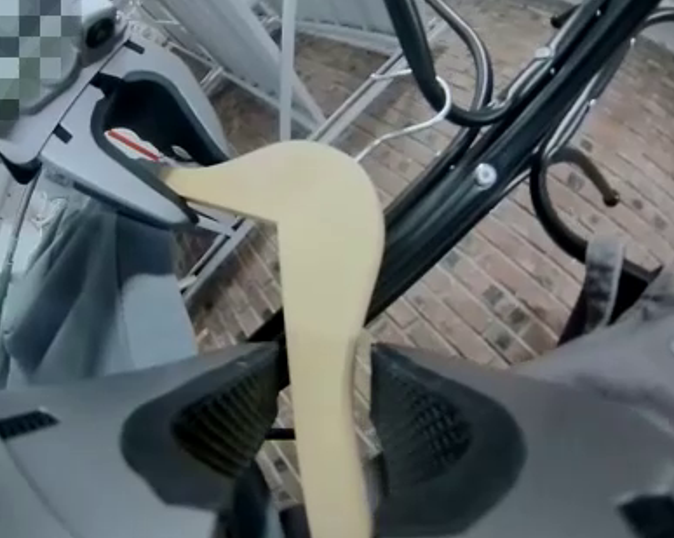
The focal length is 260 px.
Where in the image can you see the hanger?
(330, 288)

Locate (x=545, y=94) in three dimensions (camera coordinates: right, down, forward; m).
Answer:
(0.124, -0.093, 0.108)

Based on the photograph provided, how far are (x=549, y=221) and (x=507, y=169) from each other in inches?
1.49

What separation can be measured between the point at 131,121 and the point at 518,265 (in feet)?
2.290

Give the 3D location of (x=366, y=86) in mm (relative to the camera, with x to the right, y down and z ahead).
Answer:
(94, -528, 647)

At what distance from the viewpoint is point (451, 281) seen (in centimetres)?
59.8

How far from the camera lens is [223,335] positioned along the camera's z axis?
81.7 centimetres

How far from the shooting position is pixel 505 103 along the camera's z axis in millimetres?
121

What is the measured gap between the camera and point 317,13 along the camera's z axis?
80.7cm

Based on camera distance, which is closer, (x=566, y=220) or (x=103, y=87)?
(x=103, y=87)

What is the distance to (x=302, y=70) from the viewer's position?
909mm

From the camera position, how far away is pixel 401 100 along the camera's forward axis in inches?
27.93

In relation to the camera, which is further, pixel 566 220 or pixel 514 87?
pixel 566 220

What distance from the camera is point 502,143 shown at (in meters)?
0.123

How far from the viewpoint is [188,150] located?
156 mm

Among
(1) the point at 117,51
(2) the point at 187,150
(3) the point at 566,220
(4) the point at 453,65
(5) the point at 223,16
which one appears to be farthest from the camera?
(4) the point at 453,65

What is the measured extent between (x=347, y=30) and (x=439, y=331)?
1.102 m

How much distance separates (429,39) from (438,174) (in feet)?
2.740
